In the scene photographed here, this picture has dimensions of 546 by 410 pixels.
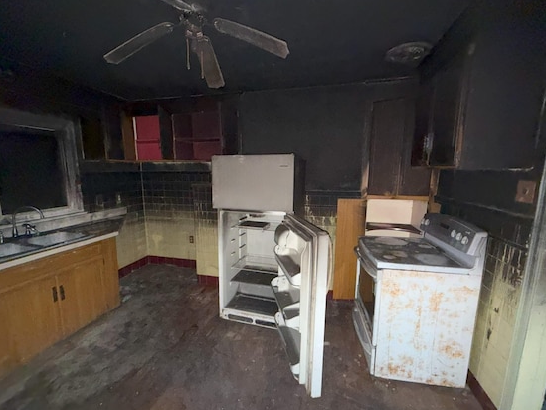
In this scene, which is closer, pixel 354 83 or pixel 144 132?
pixel 354 83

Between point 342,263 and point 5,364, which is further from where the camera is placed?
point 342,263

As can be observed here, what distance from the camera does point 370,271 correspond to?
184cm

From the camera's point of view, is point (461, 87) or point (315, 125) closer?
point (461, 87)

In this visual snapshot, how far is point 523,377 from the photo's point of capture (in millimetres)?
1411

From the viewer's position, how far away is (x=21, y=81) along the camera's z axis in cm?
223

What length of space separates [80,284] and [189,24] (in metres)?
2.31

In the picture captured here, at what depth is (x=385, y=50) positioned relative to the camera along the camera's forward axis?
2.05 meters

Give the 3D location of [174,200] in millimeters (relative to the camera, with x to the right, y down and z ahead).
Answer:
(-1471, -61, 3771)

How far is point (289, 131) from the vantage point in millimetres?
2960

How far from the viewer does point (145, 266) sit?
383 centimetres

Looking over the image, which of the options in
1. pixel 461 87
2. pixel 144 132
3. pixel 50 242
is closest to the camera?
pixel 461 87

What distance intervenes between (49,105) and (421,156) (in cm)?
346

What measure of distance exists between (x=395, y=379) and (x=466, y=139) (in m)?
1.67

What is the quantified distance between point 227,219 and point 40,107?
2.08 m

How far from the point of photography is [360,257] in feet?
6.89

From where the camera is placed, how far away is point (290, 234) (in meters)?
2.23

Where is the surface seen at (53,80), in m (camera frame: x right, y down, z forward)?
(-2.16, -1.22, 2.48)

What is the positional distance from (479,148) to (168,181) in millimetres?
3520

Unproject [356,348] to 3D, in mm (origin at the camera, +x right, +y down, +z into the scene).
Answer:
(704, 1225, 2190)

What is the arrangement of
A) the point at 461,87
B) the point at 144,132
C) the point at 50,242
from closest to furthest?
1. the point at 461,87
2. the point at 50,242
3. the point at 144,132

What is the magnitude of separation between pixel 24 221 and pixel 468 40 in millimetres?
3685

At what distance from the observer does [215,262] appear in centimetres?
324
